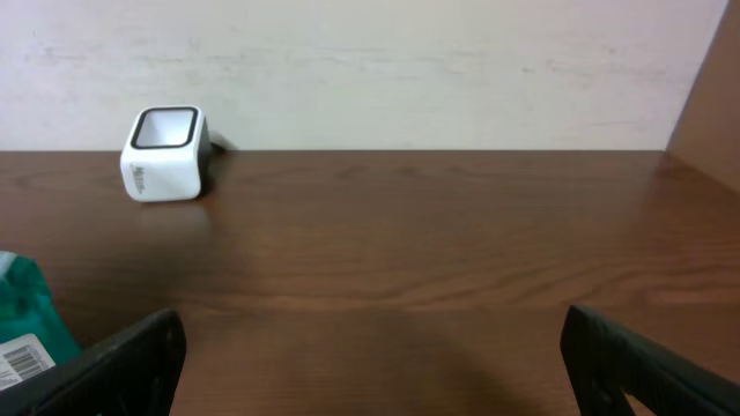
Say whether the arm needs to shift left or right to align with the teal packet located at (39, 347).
Confirmed: left.

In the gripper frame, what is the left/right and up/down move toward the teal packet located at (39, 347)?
The gripper should go 16.3 cm left and 7.0 cm down.

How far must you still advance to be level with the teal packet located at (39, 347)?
Around 6.6 cm to go.

